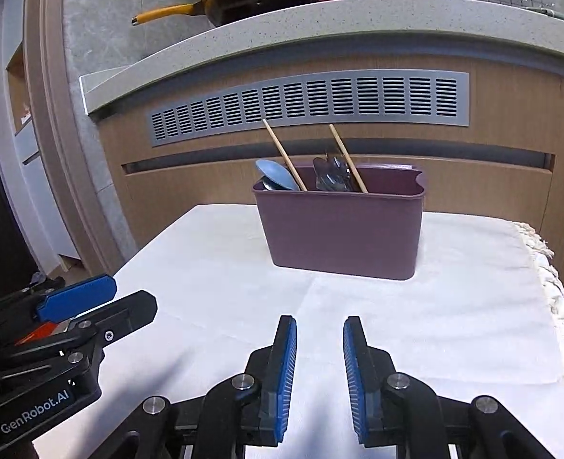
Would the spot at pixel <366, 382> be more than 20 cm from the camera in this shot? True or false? False
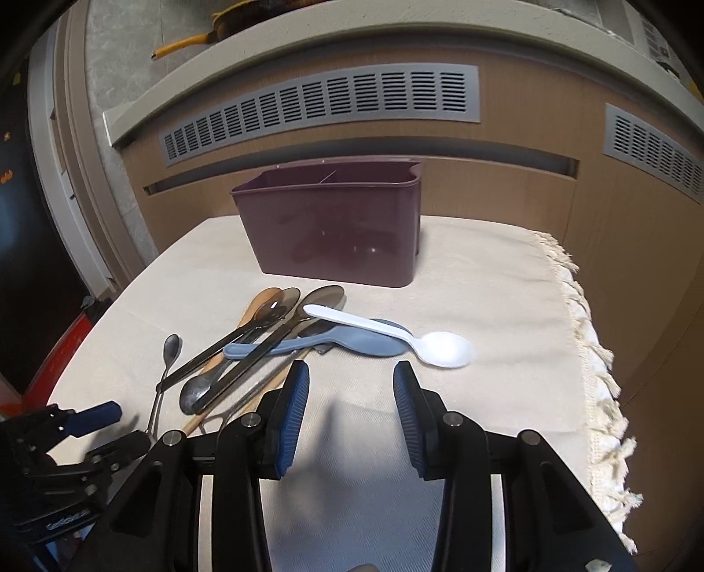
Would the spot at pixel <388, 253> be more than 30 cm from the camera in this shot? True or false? False
